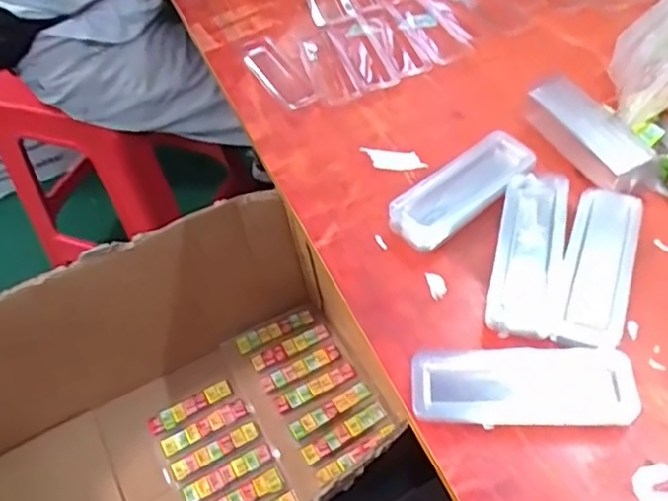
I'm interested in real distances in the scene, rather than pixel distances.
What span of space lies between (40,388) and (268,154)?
0.470 metres

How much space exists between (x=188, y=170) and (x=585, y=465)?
106.2cm

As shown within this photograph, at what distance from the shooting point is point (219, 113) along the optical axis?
1012 millimetres

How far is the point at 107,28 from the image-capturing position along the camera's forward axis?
0.915 meters

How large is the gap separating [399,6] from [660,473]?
58.8 centimetres

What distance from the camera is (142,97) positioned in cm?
91.5

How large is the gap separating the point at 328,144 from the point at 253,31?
0.250 meters

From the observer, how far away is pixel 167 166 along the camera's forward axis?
4.170 ft

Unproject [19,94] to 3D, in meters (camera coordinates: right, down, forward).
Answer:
(-0.485, -0.241, 0.982)

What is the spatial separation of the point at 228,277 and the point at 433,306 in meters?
0.435

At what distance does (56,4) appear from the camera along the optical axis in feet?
2.584

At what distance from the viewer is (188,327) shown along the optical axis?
0.889m

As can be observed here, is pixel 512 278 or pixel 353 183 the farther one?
pixel 353 183

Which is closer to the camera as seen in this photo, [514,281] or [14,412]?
[514,281]

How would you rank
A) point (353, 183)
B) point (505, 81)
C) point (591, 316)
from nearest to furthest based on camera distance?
point (591, 316), point (353, 183), point (505, 81)

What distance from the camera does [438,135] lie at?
0.610 m

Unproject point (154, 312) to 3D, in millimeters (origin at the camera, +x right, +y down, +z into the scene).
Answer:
(-238, 82, 840)

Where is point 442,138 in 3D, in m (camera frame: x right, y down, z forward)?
(0.106, -0.109, 0.610)

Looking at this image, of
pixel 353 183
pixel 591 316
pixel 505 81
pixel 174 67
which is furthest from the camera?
pixel 174 67

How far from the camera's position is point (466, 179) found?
53.3cm

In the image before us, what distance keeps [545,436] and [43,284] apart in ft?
1.929

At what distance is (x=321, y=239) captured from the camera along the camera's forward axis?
1.765 ft

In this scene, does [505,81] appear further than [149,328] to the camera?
No
